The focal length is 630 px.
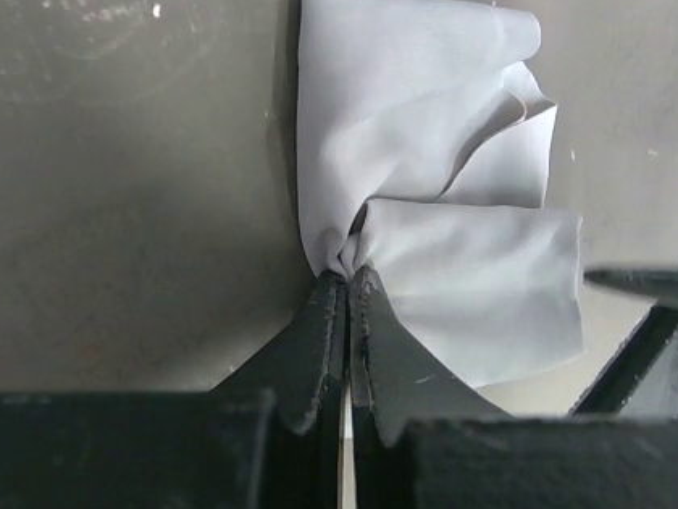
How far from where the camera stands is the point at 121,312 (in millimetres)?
118

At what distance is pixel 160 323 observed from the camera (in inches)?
4.88

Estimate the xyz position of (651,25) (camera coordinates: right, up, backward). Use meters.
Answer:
(0.125, 0.092, -0.244)

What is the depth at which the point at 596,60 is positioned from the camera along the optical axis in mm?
219

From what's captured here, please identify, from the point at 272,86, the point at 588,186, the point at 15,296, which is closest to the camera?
the point at 15,296

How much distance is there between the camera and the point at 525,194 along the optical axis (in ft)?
0.60

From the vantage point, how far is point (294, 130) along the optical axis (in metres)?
0.13

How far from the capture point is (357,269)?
5.72 inches

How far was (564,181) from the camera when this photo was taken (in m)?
0.23

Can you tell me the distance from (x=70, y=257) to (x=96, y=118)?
0.079ft

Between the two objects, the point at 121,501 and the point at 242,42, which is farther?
the point at 242,42

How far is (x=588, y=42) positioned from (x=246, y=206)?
0.15m

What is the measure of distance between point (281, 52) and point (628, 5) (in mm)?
165

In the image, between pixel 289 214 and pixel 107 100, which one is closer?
pixel 107 100

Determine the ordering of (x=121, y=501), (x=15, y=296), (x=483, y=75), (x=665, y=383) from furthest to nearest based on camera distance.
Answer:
1. (x=665, y=383)
2. (x=483, y=75)
3. (x=15, y=296)
4. (x=121, y=501)

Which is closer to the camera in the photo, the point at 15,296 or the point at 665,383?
the point at 15,296

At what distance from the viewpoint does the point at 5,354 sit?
0.10 metres

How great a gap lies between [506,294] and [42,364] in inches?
4.61

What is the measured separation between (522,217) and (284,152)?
73 mm

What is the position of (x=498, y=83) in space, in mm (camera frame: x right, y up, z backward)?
(44, 47, -169)

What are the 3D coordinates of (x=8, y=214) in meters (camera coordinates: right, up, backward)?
(-0.052, 0.006, -0.098)

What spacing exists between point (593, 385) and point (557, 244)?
0.16 metres

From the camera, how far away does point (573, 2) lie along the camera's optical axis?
0.649ft
